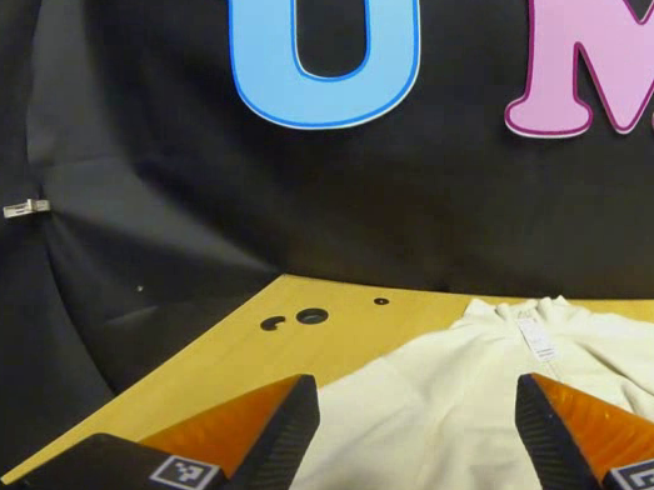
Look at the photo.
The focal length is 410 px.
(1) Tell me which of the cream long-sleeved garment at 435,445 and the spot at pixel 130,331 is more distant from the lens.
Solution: The spot at pixel 130,331
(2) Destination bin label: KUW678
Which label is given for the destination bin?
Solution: The destination bin label is KUW678.
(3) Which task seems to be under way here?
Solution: It looks like a garment laid on a table is about to be handled, perhaps folded.
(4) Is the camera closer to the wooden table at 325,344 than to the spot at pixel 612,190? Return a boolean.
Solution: False
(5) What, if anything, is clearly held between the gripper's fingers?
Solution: Nothing that can be seen
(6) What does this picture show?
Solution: A gripper with black and orange fingers is over a cream garment on a wooden table, in front of a black backdrop with large blue and pink letters.
